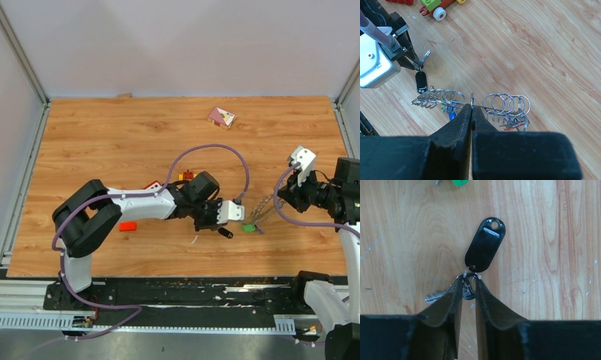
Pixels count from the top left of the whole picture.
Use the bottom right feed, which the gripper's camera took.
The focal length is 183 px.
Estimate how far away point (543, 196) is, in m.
0.146
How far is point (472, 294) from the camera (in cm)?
16.0
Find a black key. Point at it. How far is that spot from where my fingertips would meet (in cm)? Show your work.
Where the fingertips would meet: at (468, 282), depth ≈ 14.9 cm
Black key: at (485, 244), depth ≈ 15.3 cm
Ahead = object depth − fingertip depth = 15.3 − 14.9 = 0.4 cm
Right of the fingertips ≈ 1.4 cm
Down from the fingertips ≈ -3.1 cm
Distance = √(ahead² + right² + down²) = √(0.4² + 1.4² + (-3.1)²) = 3.4 cm
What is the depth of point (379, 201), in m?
0.155
